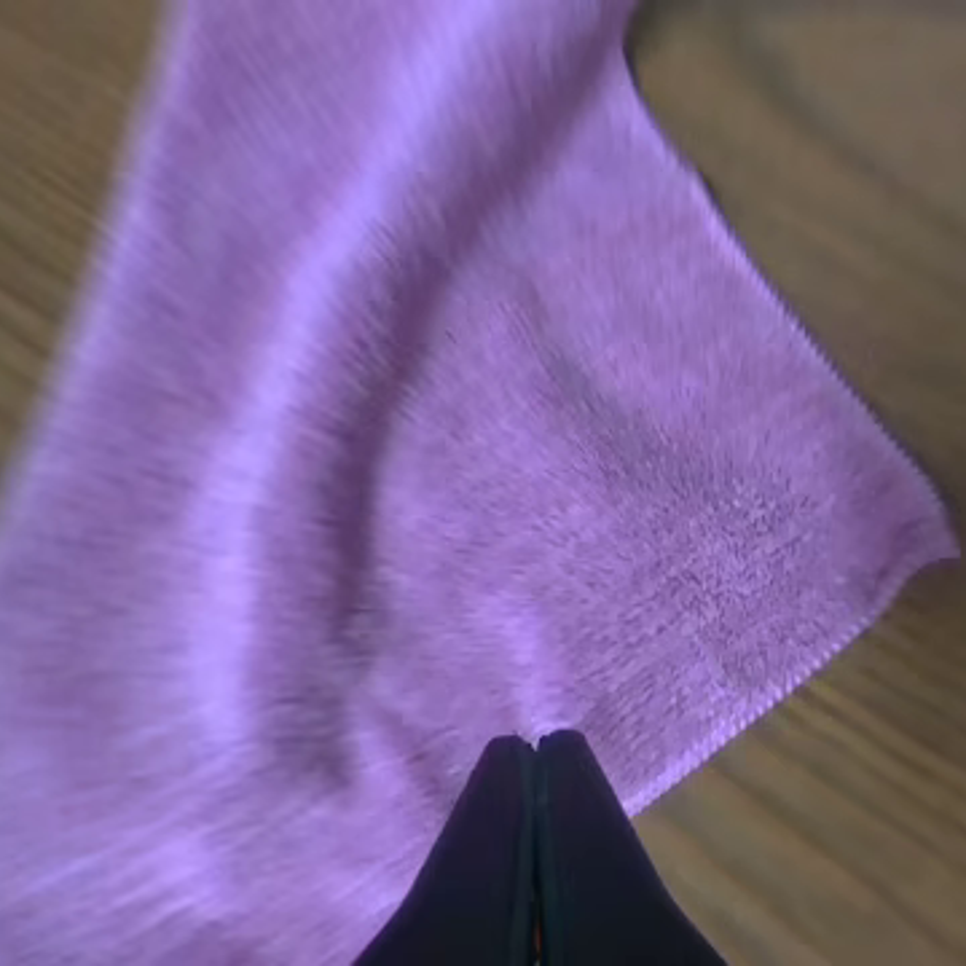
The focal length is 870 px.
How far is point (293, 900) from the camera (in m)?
0.217
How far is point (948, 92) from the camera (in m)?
0.235
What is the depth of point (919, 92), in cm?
23.6
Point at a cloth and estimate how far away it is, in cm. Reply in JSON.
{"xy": [462, 487], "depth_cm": 23.1}
